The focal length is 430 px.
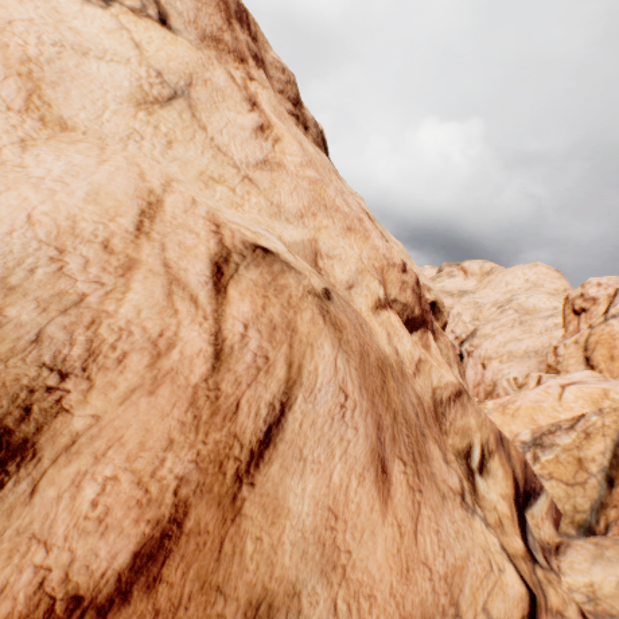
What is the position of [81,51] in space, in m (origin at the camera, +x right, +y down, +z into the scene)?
(-2.48, -2.84, 4.69)

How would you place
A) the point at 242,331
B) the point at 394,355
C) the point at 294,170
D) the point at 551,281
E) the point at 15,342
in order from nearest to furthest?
the point at 15,342
the point at 242,331
the point at 394,355
the point at 294,170
the point at 551,281

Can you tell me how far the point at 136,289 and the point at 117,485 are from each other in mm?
1271

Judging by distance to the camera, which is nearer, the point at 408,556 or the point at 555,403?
the point at 408,556

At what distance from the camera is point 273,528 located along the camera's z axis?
330 cm

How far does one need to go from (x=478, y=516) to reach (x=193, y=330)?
395cm

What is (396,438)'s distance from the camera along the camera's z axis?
440 cm

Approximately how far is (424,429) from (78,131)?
15.9ft

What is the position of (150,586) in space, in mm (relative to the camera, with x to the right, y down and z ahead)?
(-864, 1511, 2663)

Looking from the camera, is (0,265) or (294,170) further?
(294,170)

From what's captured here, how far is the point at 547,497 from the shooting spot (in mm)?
8081

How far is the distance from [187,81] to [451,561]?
625 centimetres

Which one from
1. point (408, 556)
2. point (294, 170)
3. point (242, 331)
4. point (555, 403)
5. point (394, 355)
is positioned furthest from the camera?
point (555, 403)

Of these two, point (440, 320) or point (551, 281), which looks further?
point (551, 281)

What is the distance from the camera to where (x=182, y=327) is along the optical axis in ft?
10.9

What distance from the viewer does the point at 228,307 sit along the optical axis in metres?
3.60

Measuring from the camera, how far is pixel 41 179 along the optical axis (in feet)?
10.9

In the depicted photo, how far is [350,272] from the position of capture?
596 cm

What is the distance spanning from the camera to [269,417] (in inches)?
138

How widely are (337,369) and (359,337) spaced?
826 millimetres

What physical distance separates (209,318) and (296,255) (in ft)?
6.17

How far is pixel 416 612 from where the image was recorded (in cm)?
378

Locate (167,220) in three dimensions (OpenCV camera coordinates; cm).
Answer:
(-116, -76, 362)
